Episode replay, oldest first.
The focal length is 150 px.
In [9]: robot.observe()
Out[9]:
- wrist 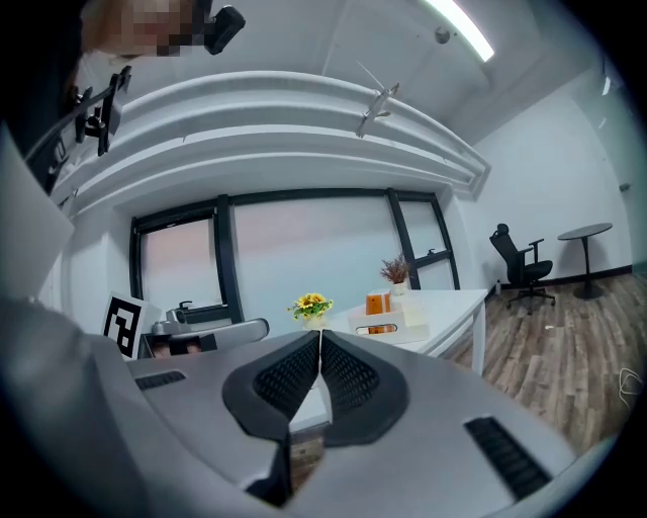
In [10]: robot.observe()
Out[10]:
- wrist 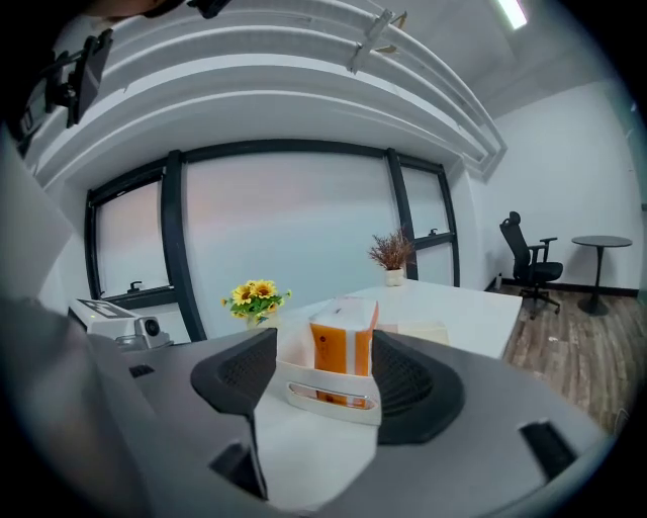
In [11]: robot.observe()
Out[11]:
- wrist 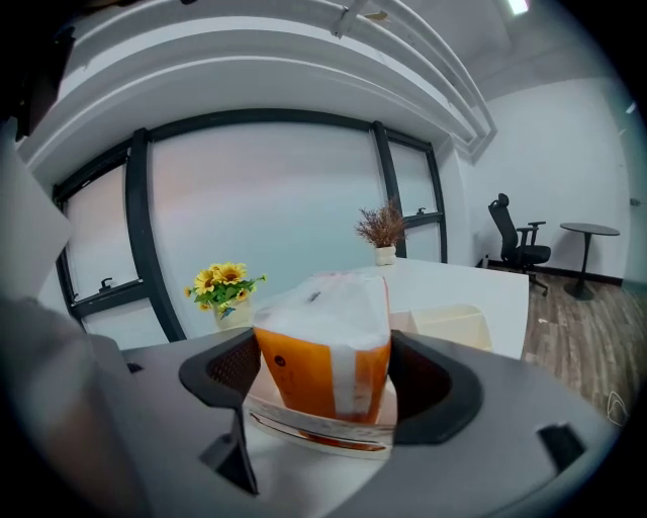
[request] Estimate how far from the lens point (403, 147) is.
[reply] 126.5 cm
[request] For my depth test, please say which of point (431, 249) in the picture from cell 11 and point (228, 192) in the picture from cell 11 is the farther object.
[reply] Point (431, 249) in the picture from cell 11
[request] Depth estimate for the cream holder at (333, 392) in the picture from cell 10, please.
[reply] 15.3 cm
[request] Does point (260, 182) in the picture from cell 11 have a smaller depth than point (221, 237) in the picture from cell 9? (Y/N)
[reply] Y
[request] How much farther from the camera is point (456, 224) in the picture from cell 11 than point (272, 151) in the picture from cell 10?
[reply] 48.1 cm
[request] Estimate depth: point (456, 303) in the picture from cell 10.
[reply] 39.1 cm
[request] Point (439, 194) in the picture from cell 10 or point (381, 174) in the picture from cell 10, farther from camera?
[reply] Point (439, 194) in the picture from cell 10
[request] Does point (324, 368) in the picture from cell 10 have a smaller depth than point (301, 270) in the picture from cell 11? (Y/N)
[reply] Y
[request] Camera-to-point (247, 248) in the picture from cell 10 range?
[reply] 89.0 cm
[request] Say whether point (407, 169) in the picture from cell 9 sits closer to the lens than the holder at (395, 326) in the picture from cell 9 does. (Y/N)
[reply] N
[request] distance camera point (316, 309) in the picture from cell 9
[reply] 71.2 cm
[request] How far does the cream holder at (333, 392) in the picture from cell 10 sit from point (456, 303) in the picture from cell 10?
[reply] 48.1 cm
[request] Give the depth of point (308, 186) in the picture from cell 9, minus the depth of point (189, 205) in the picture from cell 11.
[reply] 69.0 cm
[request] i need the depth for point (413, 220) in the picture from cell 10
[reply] 135.5 cm
